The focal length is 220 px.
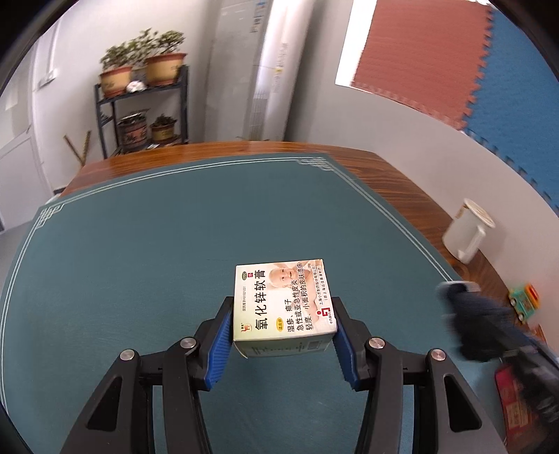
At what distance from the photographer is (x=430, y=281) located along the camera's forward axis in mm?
265

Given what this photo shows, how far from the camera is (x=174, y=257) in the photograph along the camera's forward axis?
0.774 ft

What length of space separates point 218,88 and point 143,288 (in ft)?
4.239

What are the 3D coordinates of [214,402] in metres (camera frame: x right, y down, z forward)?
(-0.055, 0.130, 0.134)

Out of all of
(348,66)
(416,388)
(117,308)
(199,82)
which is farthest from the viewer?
(199,82)

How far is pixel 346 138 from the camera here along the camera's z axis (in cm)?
85.3

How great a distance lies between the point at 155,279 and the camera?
0.686 ft

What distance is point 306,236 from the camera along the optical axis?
0.295 m

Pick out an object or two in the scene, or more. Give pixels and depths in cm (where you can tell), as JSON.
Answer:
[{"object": "wooden bench", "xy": [395, 182], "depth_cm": 52.6}, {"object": "small toy car", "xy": [523, 301]}, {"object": "ointment box", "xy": [285, 307], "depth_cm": 10.1}, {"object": "white mug", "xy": [468, 235]}, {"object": "green mat", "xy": [140, 265], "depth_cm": 21.7}]

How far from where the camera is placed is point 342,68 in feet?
2.453

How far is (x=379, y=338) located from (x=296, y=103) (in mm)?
1532

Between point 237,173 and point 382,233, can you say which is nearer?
point 382,233

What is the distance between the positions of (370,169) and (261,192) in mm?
370

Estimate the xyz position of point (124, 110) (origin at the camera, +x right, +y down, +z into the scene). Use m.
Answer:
(-1.118, -0.960, 1.000)

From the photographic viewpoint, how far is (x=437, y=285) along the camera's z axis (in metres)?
0.261

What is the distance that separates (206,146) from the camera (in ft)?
1.664

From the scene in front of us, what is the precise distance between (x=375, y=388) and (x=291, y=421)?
125 mm

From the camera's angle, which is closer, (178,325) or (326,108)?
(178,325)
